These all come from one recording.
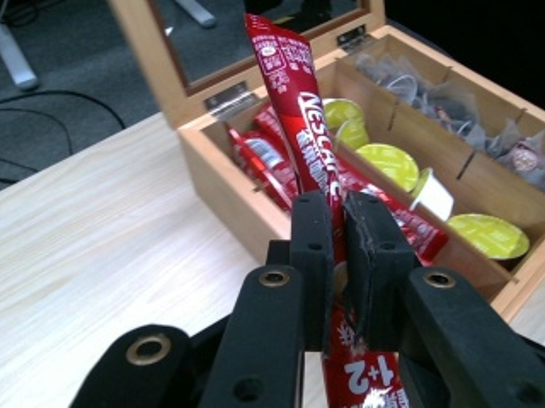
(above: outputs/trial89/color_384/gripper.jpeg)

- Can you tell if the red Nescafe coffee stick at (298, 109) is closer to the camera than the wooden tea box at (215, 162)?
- Yes
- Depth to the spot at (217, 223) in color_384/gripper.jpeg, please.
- 30.6 cm
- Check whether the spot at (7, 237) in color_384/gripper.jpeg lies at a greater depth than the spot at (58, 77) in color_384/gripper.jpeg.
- No
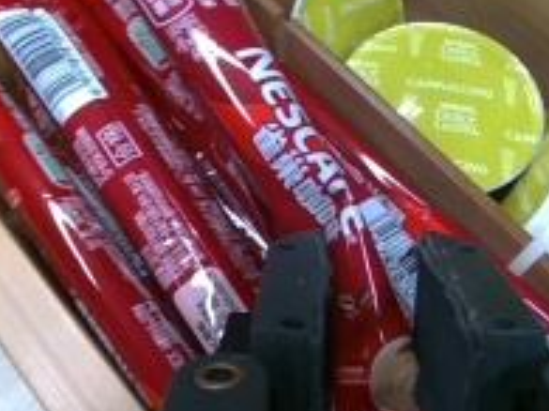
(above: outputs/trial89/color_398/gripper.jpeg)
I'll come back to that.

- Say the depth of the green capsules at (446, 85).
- 15.6 cm
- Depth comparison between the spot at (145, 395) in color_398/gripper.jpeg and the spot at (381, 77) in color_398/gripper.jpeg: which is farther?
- The spot at (381, 77) in color_398/gripper.jpeg
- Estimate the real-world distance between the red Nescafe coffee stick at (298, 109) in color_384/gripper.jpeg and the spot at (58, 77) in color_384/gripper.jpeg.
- 164.9 cm
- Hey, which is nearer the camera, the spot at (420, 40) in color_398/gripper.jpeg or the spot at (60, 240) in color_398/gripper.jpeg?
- The spot at (60, 240) in color_398/gripper.jpeg
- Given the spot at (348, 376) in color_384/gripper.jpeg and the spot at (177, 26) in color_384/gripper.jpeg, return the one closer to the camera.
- The spot at (348, 376) in color_384/gripper.jpeg
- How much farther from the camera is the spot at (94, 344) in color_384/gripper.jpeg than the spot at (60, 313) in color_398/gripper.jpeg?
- 14.9 cm
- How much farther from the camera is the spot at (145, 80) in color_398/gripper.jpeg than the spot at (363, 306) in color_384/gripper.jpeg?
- 5.6 cm
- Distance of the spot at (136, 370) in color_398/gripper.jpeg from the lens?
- 9.9 cm
